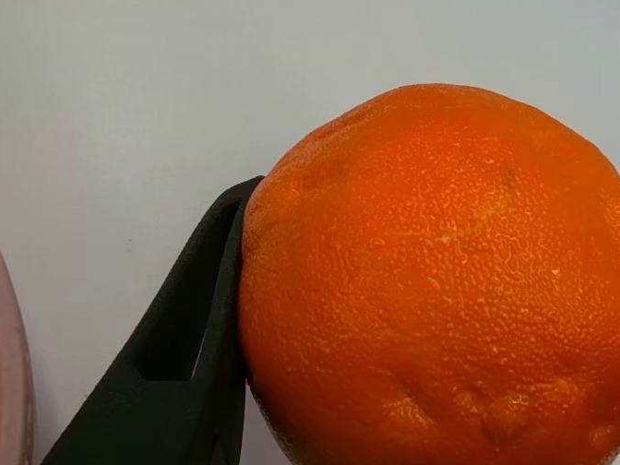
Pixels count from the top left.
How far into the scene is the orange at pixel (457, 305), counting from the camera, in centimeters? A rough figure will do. approx. 7 cm
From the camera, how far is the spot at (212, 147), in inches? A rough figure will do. approx. 8 in
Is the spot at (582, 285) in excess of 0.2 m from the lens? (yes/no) no
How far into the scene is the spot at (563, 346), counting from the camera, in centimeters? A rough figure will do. approx. 7 cm
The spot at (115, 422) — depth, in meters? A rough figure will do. approx. 0.08 m
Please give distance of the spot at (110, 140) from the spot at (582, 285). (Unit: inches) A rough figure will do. approx. 7 in
